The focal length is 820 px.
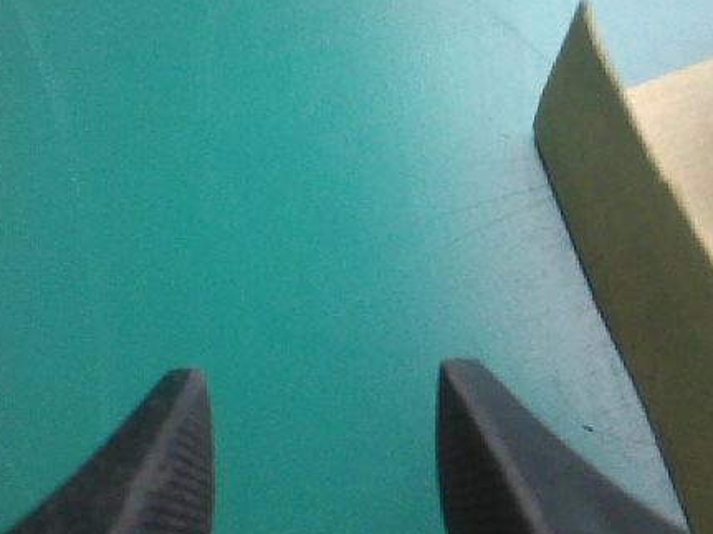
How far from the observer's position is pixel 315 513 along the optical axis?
0.33 m

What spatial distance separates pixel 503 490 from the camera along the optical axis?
8.6 centimetres

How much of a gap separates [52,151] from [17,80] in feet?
0.15

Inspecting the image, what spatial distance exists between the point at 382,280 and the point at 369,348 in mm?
28

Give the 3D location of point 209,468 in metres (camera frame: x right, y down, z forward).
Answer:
(-0.021, 0.029, 0.118)

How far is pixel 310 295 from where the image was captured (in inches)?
13.47

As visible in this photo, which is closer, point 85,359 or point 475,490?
point 475,490

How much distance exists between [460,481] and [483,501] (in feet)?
0.04

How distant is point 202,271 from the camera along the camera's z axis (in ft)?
1.16

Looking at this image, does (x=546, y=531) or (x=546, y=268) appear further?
(x=546, y=268)

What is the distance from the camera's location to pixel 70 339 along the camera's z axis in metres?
0.36

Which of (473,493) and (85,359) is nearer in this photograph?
(473,493)

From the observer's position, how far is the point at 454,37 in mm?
353

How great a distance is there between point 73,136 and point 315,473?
19.3 centimetres

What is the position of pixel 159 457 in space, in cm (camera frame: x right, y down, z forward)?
(-2.2, 2.1, 9.1)

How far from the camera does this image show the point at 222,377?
34.3cm

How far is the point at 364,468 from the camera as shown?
0.32 metres

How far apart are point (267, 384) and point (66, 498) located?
0.26 m

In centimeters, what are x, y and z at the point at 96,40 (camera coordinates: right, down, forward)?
(-12.7, -11.1, 38.9)

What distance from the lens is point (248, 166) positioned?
35.9 cm

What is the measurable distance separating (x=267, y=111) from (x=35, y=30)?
0.14 m
